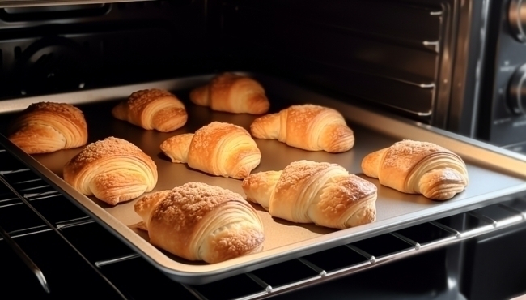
In the real world, how long is the baked croissant at pixel (313, 195)? Measure in mm.

The length of the baked croissant at pixel (313, 195) is about 115 mm.

